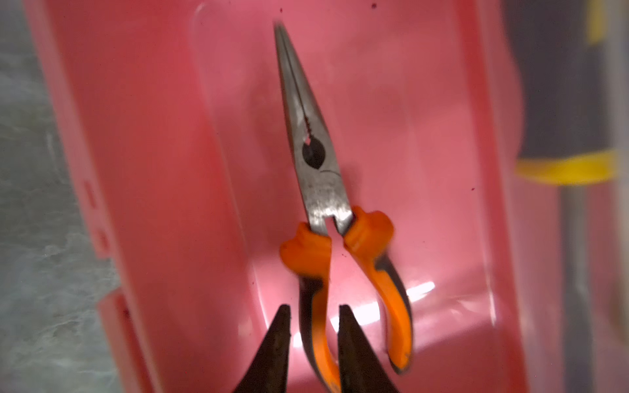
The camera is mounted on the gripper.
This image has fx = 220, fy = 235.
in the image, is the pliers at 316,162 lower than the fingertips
No.

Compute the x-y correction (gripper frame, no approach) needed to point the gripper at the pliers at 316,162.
To face the pliers at 316,162 head-on, the hand should translate 0.003 m to the right and 0.057 m up.

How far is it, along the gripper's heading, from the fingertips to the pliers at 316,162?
To be level with the pliers at 316,162, the gripper must still advance 0.026 m.

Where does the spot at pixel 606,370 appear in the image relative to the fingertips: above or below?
In the image, the spot at pixel 606,370 is below the fingertips.

